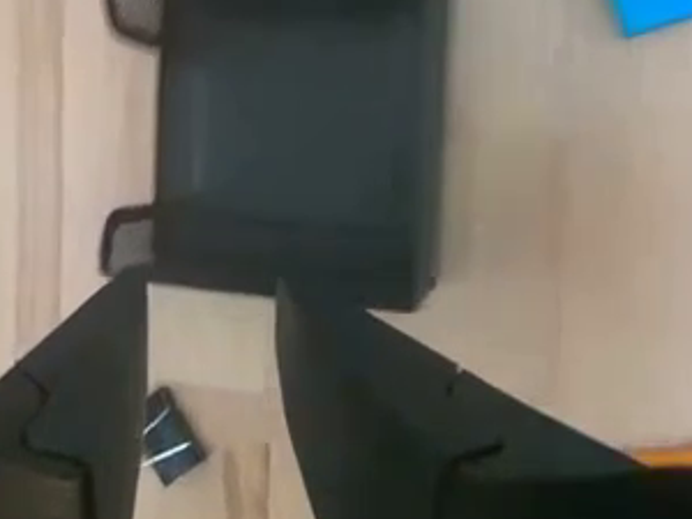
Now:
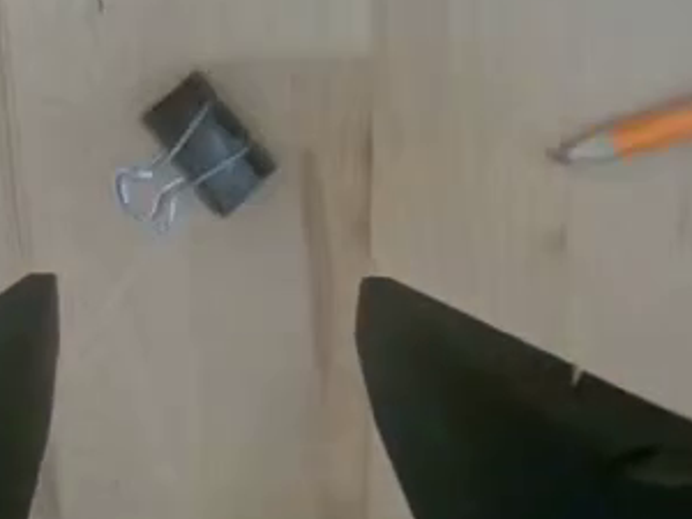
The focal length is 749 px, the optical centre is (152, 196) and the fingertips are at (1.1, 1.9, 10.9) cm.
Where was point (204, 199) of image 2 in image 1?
[157, 474]
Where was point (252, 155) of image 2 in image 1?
[193, 447]
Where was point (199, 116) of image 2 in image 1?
[162, 415]
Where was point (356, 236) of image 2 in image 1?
[259, 512]
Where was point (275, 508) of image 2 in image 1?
out of view
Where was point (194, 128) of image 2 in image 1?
[158, 422]
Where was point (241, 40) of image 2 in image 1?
[192, 372]
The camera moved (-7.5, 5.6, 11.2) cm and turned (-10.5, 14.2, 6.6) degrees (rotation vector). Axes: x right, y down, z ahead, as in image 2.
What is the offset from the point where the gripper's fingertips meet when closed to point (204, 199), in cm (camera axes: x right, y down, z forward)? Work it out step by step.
Same point in image 1: (157, 474)
Lens distortion: small
With the camera's turn undone = (157, 474) rotated by (10.5, -14.2, -6.6) degrees = (-4, 339)
Disparity in x = -4 - 204 = -208 px
Pixels from centre = -4 - 152 = -156 px
Depth = (focal length * move right - pixels from centre * move ahead) / disparity = (749 * (-7.5) - (-156) * 11.2) / (-208) = (-5617.5 - (-1747.2)) / (-208) = -3870.3 / (-208) = 18.6 cm
Right of the camera = (x - centre x) * depth / focal length = (204 - 152) * 18.6 / 749 = 1.3 cm
Down from the camera = (y - centre y) * depth / focal length = (199 - 196) * 18.6 / 749 = 0.1 cm
From the fingertips = (right, down, depth) - fingertips = (1.3, 0.1, 18.6) - (1.1, 1.9, 10.9) = (0.2, -1.8, 7.7) cm
Between the fingers? no
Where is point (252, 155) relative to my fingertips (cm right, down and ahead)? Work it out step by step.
Same point in image 1: (193, 447)
Lens distortion: small
With the camera's turn undone = (193, 447) rotated by (10.5, -14.2, -6.6) degrees = (28, 308)
Disparity in x = 28 - 252 = -224 px
Pixels from centre = 28 - 152 = -124 px
Depth = (focal length * move right - pixels from centre * move ahead) / disparity = (749 * (-7.5) - (-124) * 11.2) / (-224) = (-5617.5 - (-1388.8)) / (-224) = -4228.7 / (-224) = 18.9 cm
Right of the camera = (x - centre x) * depth / focal length = (252 - 152) * 18.9 / 749 = 2.5 cm
Down from the camera = (y - centre y) * depth / focal length = (155 - 196) * 18.9 / 749 = -1.0 cm
From the fingertips = (right, down, depth) - fingertips = (2.5, -1.0, 18.9) - (1.1, 1.9, 10.9) = (1.4, -2.9, 8.0) cm
Between the fingers? no
